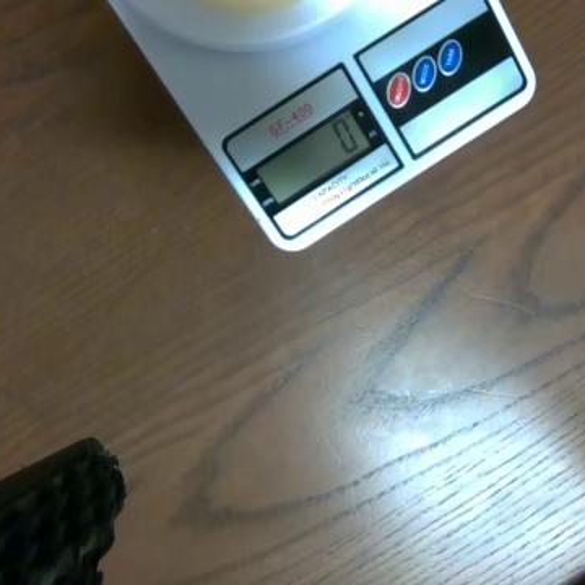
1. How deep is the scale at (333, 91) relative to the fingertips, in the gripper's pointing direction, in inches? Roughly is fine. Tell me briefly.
Looking down the gripper's axis, the fingertips are behind the scale at (333, 91) by 7 in.
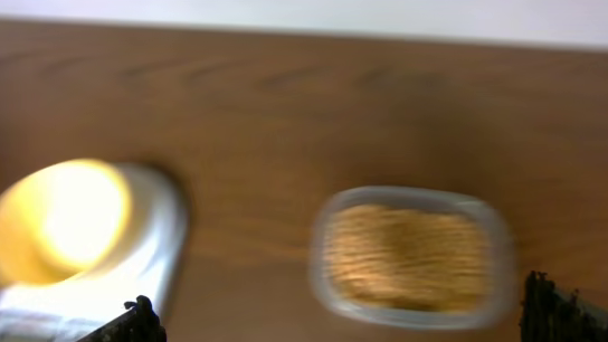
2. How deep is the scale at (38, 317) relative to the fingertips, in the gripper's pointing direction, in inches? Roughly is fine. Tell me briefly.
Looking down the gripper's axis, the fingertips are behind the scale at (38, 317) by 7 in.
